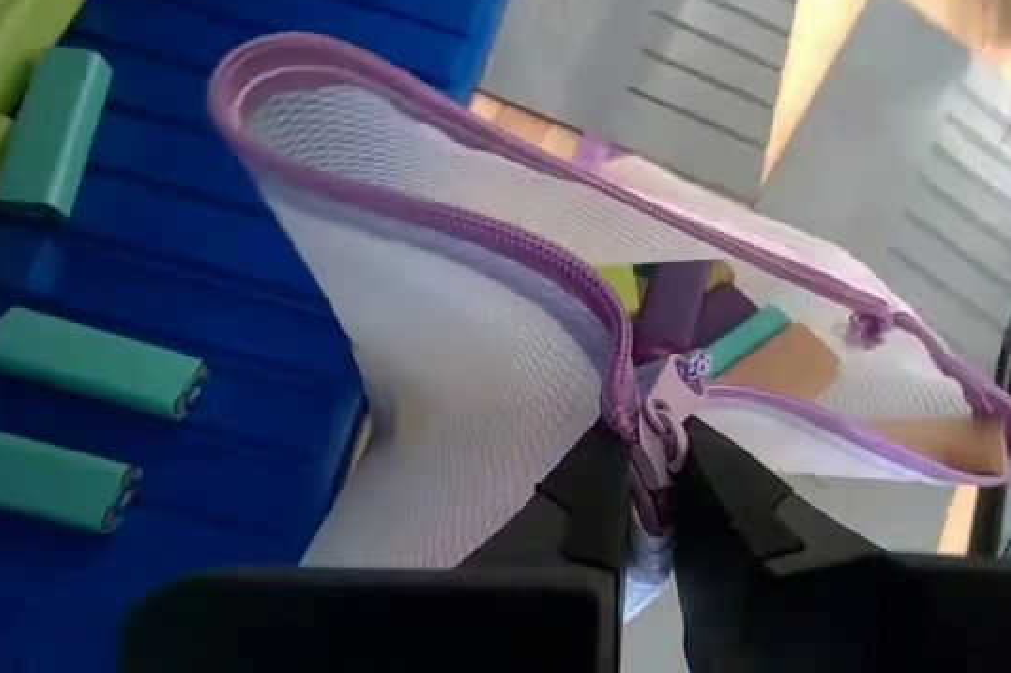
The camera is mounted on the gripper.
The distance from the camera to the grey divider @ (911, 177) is 42.1 centimetres.
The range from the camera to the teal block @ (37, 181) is 25.2 centimetres.
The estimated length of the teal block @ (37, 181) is 7.6 centimetres.
